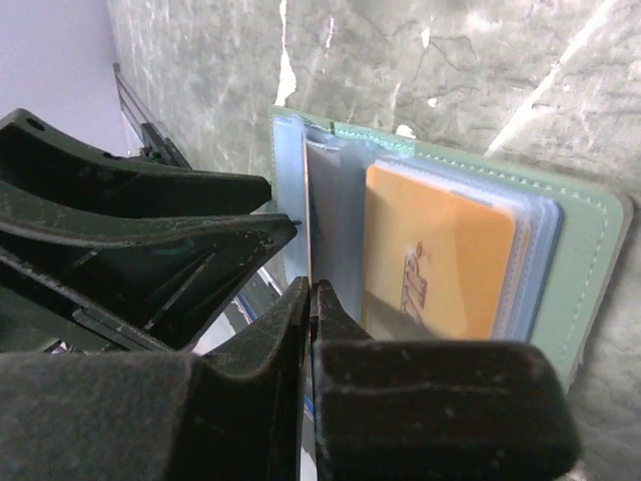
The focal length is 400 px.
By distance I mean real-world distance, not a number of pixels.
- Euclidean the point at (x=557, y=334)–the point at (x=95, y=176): 7 in
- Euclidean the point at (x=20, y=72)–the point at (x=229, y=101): 19 in
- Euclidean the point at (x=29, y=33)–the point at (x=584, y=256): 27 in
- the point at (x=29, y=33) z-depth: 21 in
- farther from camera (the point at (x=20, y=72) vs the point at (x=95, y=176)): the point at (x=20, y=72)
